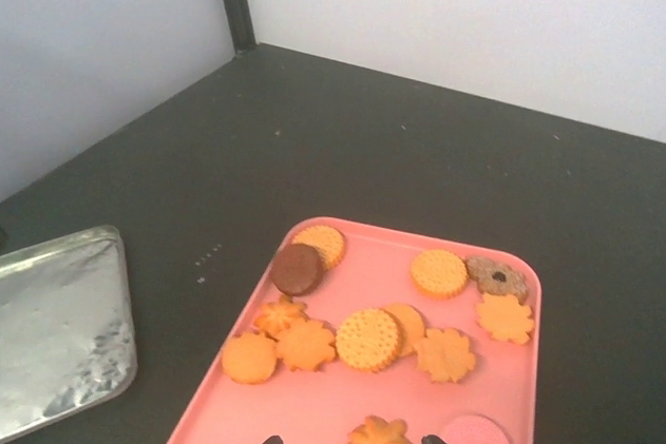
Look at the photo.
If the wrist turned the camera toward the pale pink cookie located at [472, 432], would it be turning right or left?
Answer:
right
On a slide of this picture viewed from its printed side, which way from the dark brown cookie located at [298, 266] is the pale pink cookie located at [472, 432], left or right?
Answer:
right
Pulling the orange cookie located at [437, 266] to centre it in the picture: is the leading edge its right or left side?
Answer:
left
